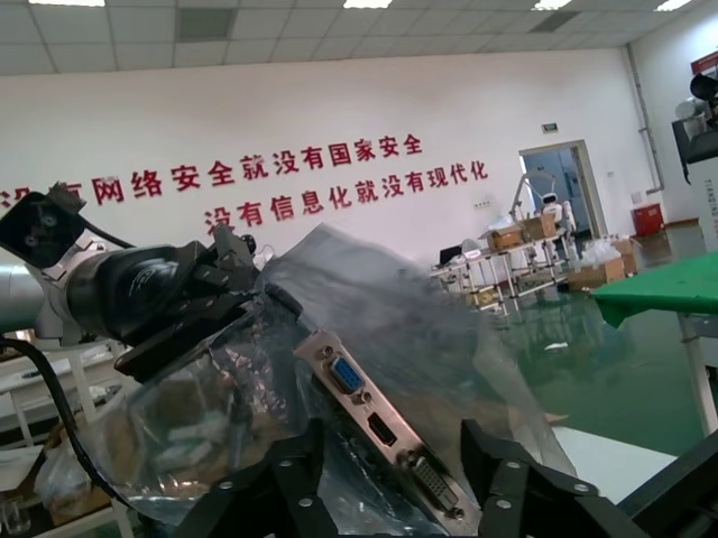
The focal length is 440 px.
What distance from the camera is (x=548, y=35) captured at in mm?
5998

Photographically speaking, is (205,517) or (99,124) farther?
(99,124)

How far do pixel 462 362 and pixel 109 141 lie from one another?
516.4 cm

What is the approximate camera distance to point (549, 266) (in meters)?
5.309

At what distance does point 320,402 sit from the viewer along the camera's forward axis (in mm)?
175

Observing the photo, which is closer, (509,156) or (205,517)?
(205,517)

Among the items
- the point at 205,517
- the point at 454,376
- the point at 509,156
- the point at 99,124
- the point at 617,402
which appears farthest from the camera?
the point at 509,156

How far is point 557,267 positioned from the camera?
5362mm

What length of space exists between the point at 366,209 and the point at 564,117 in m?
3.545

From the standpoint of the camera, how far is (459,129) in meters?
5.939

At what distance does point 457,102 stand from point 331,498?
6.372 meters

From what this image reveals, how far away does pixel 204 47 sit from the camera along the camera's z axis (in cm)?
445.6

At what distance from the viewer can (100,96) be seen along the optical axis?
4413mm

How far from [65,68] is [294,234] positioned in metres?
2.765

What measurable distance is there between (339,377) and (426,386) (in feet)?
0.139

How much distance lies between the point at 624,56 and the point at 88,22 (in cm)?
744.2

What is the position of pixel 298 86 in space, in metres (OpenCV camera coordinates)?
(-0.739, -2.188, 5.179)

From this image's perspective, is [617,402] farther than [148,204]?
No

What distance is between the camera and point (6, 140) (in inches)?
162.24

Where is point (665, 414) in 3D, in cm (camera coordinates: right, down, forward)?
(145.7, 68.3, 208.1)

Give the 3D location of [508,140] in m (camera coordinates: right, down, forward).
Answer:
(2.080, -1.853, 6.188)

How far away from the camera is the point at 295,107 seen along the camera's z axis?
5162 millimetres

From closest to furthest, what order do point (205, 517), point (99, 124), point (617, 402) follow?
point (205, 517) → point (617, 402) → point (99, 124)
